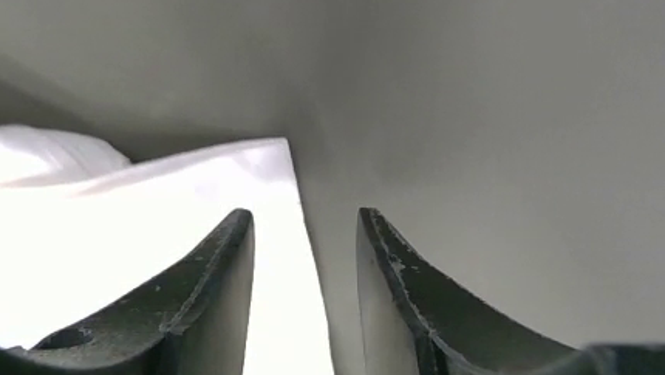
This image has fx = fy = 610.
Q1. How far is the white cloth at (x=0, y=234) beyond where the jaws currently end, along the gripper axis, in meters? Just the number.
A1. 0.009

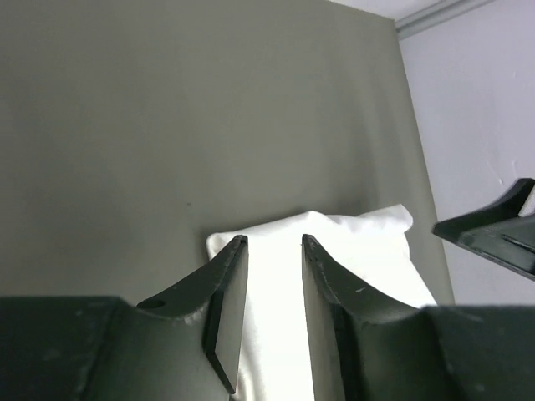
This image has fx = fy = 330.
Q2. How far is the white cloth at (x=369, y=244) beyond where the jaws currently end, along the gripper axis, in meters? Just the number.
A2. 0.093

